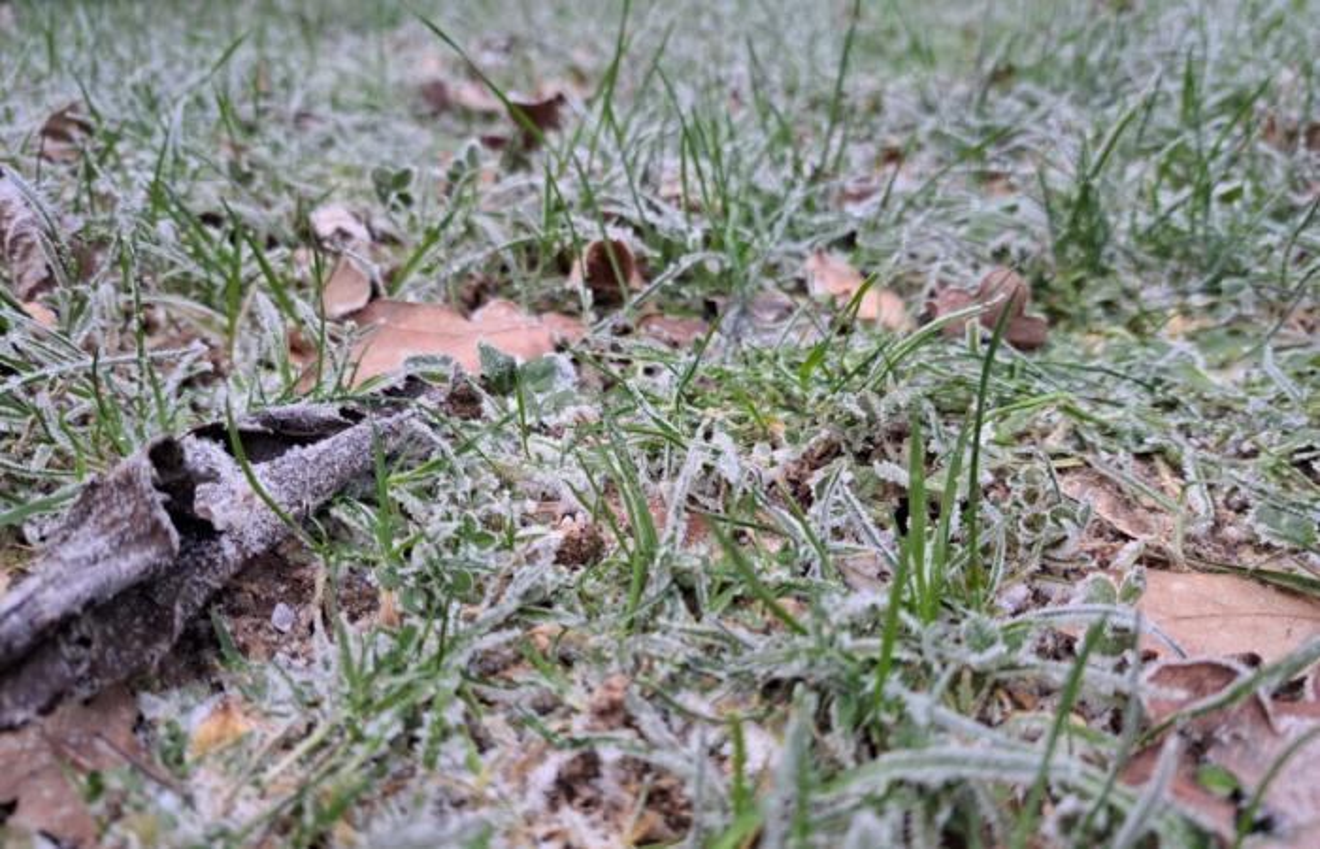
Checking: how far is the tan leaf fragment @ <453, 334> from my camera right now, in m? 0.439 m
